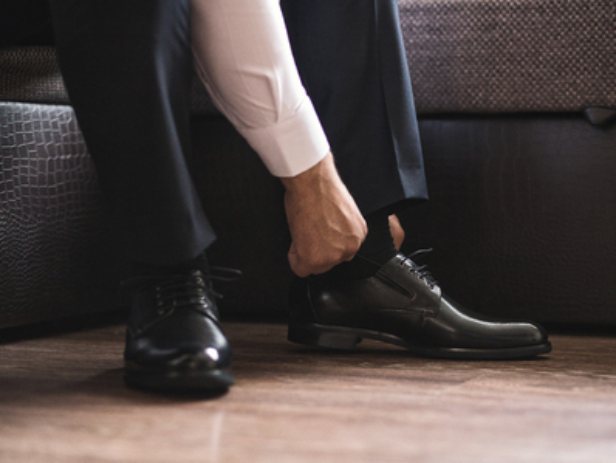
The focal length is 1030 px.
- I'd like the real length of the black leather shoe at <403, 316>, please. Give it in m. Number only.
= 0.299
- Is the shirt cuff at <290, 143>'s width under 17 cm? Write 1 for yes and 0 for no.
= 1
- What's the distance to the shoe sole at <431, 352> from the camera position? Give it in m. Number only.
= 1.168
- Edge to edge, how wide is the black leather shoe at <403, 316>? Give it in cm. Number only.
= 9.3
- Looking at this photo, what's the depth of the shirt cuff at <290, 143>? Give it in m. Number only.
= 1.059
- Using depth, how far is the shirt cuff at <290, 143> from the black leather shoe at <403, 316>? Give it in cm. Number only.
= 25.4
